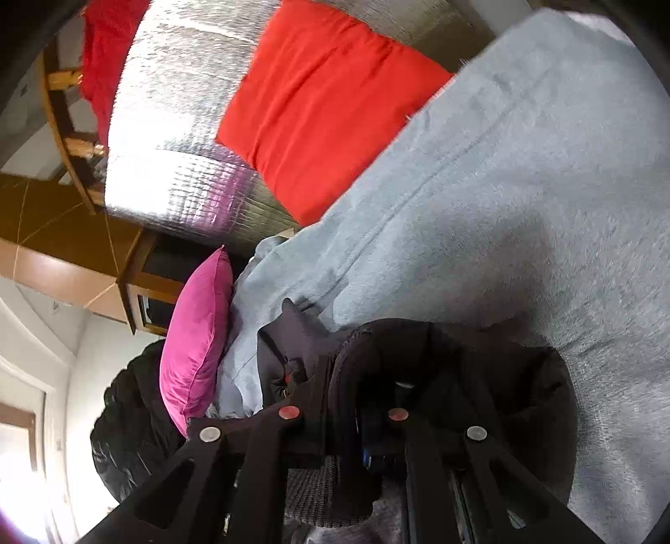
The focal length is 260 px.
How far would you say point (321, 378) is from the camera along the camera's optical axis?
0.10 meters

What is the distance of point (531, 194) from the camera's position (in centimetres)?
12.2

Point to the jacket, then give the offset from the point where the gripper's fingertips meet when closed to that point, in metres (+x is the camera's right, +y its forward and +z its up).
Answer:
[524, 377], offset (0.097, -0.023, -0.008)

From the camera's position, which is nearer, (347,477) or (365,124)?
(347,477)

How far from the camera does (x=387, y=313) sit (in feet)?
0.69

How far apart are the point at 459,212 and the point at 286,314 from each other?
0.24 meters

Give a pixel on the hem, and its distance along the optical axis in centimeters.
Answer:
(348, 377), 9.3 centimeters

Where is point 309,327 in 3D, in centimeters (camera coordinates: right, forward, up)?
(-3.3, 28.5, -3.8)

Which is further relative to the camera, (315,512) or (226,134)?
(226,134)

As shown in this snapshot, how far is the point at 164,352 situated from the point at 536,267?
659mm

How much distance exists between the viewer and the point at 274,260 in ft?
1.26

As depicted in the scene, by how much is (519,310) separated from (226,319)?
0.46m

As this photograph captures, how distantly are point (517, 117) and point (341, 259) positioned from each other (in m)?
0.24

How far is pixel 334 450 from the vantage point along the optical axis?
0.253 ft

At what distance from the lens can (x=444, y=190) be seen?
18.6 cm

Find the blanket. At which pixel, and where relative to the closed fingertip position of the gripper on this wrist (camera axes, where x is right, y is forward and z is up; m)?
(524, 209), offset (0.116, -0.003, 0.090)

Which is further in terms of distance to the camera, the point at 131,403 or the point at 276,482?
the point at 131,403

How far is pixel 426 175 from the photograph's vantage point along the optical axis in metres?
0.20

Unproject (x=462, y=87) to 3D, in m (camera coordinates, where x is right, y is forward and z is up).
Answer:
(0.124, 0.174, 0.206)

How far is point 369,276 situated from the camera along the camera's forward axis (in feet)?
0.80
